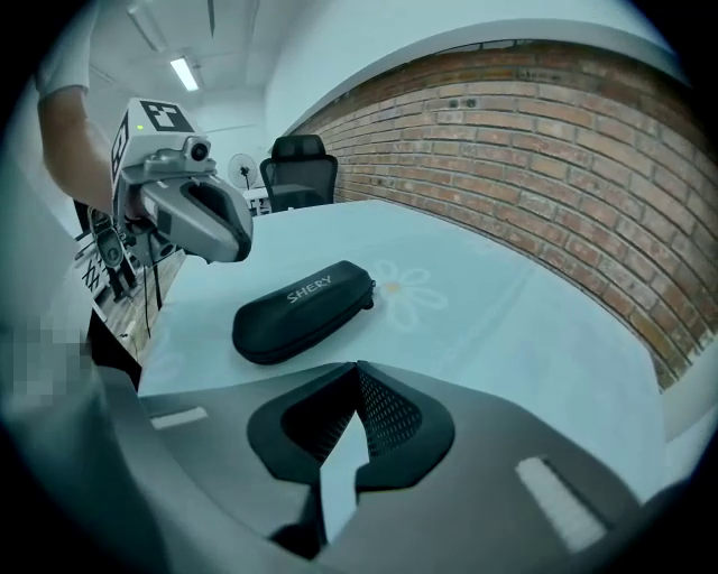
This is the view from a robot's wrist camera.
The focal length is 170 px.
Checking the spot at (468, 192) against the spot at (236, 345), the one with less depth is the spot at (236, 345).
The spot at (288, 321) lies at a distance from the spot at (236, 345) of about 57 mm.
The distance between the lens and the spot at (245, 271) is 273 mm.
Depth comparison of the spot at (252, 342) and the spot at (461, 259): the farther is the spot at (461, 259).
As the crow flies, the spot at (245, 271) to the spot at (250, 228) is 190 mm.
The distance between the lens and the spot at (288, 321) is 134 mm.
The estimated depth of the spot at (250, 228) from the camera is 126 mm.
The 3D distance between the spot at (252, 342) and the spot at (468, 192) comes to 711 mm.
